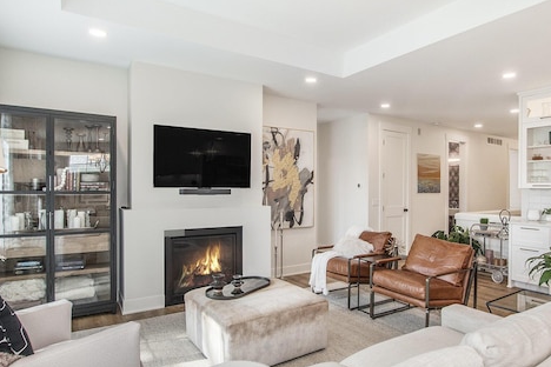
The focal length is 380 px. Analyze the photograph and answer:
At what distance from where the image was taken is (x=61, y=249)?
392 cm

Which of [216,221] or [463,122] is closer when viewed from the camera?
[216,221]

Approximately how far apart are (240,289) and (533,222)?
151 inches

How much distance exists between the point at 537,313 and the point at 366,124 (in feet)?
17.1

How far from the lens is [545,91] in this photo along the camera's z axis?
4438mm

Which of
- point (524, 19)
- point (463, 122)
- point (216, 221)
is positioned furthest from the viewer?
point (463, 122)

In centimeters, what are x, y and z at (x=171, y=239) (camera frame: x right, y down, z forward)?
(-108, 58, 416)

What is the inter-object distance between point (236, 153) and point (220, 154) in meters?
0.20

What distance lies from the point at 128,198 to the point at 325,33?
9.25 ft

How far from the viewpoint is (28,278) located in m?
3.82

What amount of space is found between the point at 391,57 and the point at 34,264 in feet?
13.0

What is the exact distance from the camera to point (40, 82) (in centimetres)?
410

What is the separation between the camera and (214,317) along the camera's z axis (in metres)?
2.70

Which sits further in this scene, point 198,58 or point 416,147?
point 416,147

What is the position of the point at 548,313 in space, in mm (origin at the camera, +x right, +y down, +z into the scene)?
(1131, 541, 1480)

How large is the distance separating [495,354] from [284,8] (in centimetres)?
309

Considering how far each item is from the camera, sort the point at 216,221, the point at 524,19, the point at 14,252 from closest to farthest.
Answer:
the point at 524,19 < the point at 14,252 < the point at 216,221

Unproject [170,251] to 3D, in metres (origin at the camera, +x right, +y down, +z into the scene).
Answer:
(-1.09, 0.70, 4.14)

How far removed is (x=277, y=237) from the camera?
18.4 ft

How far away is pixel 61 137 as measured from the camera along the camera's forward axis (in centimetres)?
390

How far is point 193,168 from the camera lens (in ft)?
14.4

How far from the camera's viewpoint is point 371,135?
644cm
